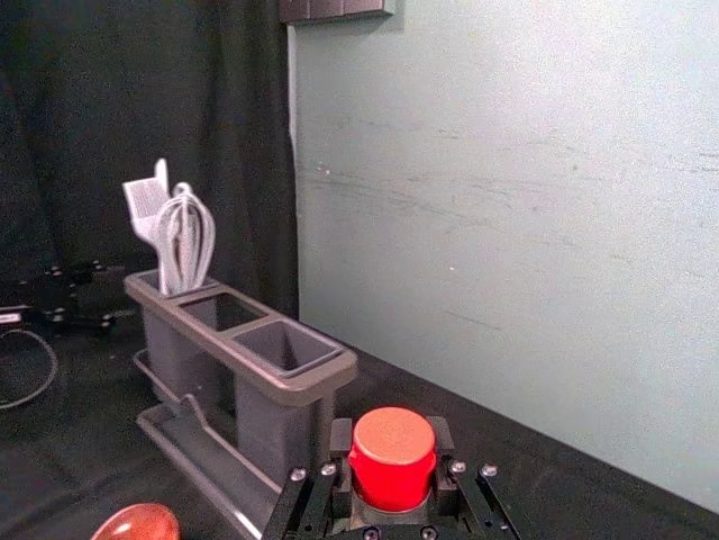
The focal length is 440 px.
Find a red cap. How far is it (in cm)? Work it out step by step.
Location: (393, 458)
Edge pixels: (349, 459), (435, 459)
Span in the image = 435 - 349 = 86 px
Real span: about 2.7 cm
Depth = focal length * real span / span in the image = 440 * 2.7 / 86 = 13.8 cm
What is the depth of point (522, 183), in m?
0.71
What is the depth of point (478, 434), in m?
0.46
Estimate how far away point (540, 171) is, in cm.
68.8
